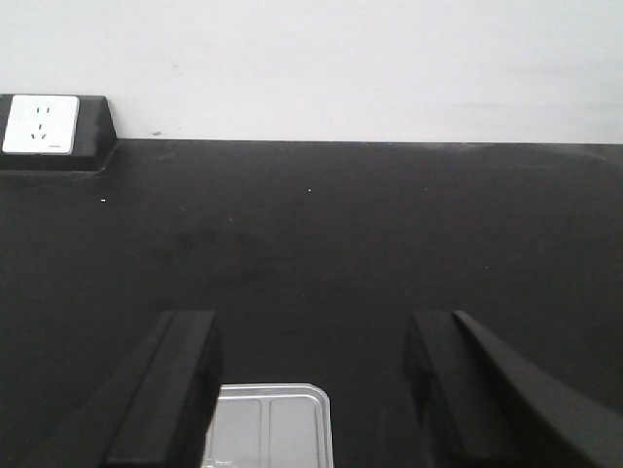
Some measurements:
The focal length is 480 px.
Q: Tell me how far into the scene pixel 159,407 sits, measured from the camera.
A. 80 mm B. 40 mm
A: A
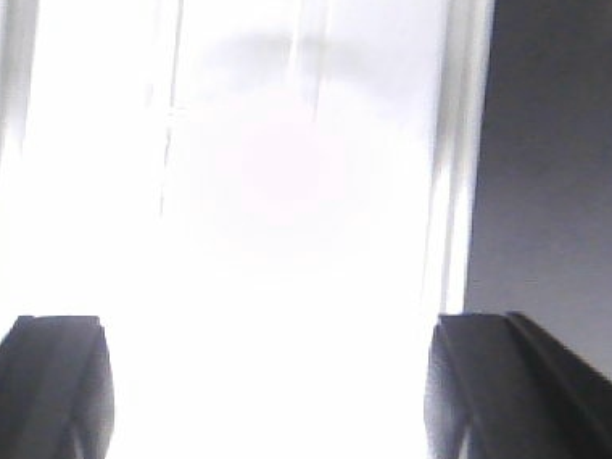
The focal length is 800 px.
Q: Tell me how far into the scene pixel 509,255 sits, measured from the camera.
A. 250 mm B. 524 mm
A: A
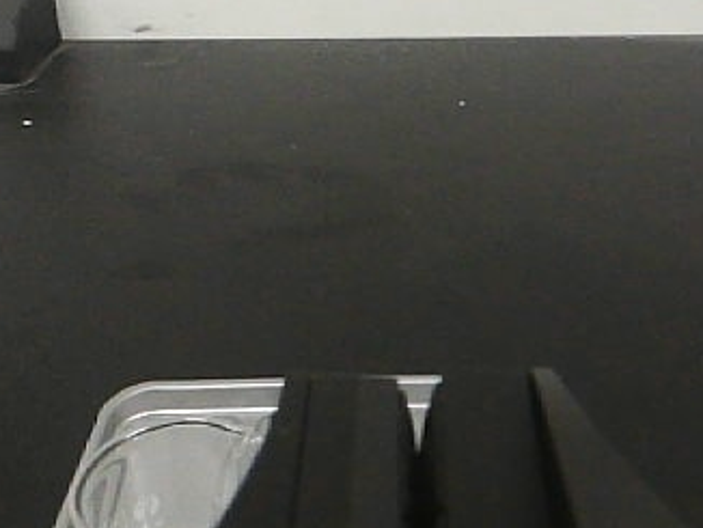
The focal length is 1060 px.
Q: Tell me how far into the scene pixel 300,33 sits, measured from the camera.
A. 769 mm B. 351 mm
A: A
